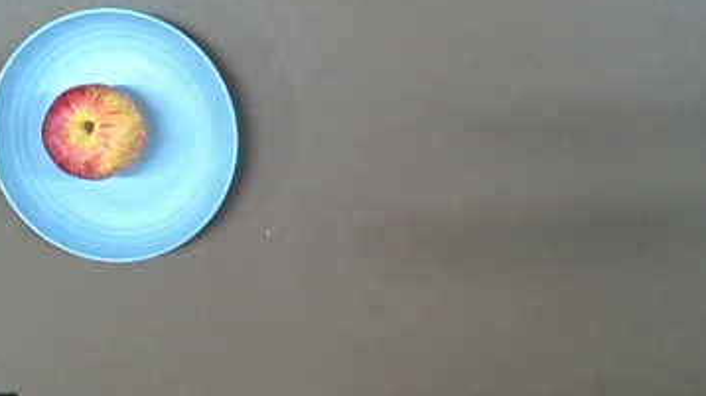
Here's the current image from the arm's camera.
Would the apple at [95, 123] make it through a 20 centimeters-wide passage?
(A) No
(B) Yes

B

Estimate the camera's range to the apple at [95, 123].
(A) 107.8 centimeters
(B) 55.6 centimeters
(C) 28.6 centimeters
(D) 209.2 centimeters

B

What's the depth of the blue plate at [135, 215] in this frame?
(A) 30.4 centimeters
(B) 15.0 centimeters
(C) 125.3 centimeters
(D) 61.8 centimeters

D

